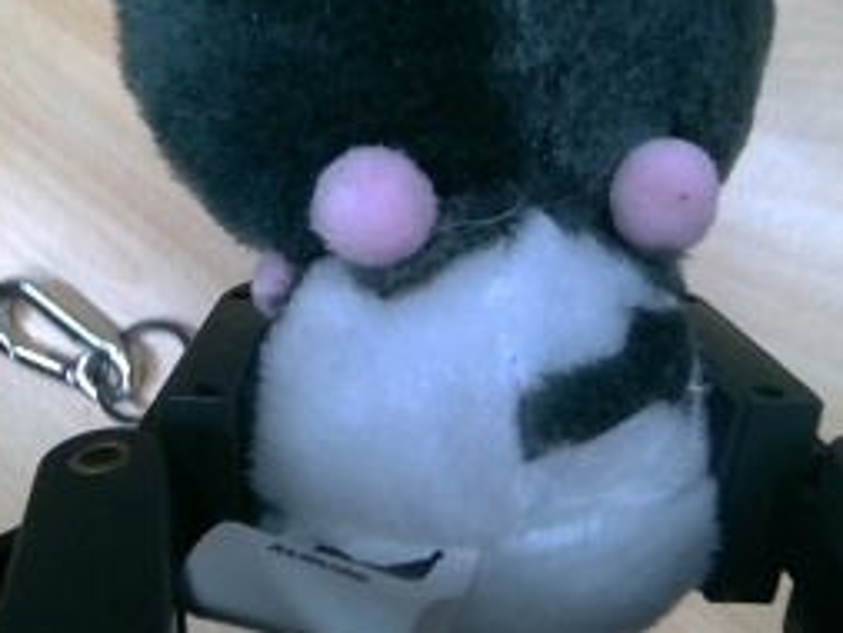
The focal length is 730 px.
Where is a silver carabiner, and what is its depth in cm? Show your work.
Position in the image: (94, 371)
Edge pixels: (42, 372), (74, 317)
Size in the image = sqrt((74 - 42)^2 + (372 - 317)^2) = 64 px
Actual size ≈ 1.8 cm
Distance = focal length * actual size / size in the image = 730 * 1.8 / 64 = 20.5 cm
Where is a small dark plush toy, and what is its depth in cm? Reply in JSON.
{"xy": [441, 84], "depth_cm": 5.4}
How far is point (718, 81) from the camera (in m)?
0.060
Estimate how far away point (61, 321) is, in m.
0.204
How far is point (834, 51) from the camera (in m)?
0.190
